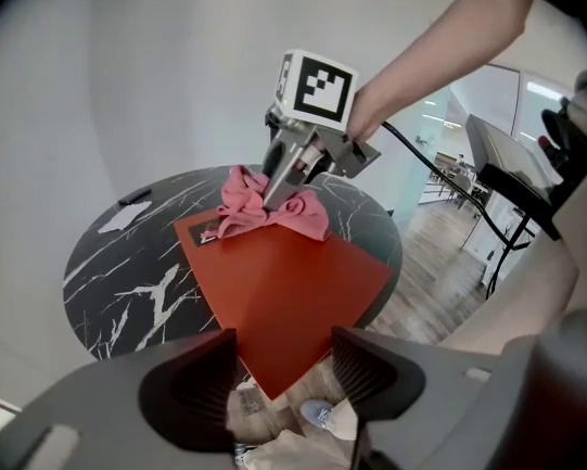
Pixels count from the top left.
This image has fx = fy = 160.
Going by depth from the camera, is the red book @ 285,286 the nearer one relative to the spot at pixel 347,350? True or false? False.
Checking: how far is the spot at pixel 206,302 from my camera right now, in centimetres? 15.2 centimetres.
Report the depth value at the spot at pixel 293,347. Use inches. 3.8 inches.
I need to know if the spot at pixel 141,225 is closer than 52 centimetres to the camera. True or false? True.
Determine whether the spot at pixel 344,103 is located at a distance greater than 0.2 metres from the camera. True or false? False.
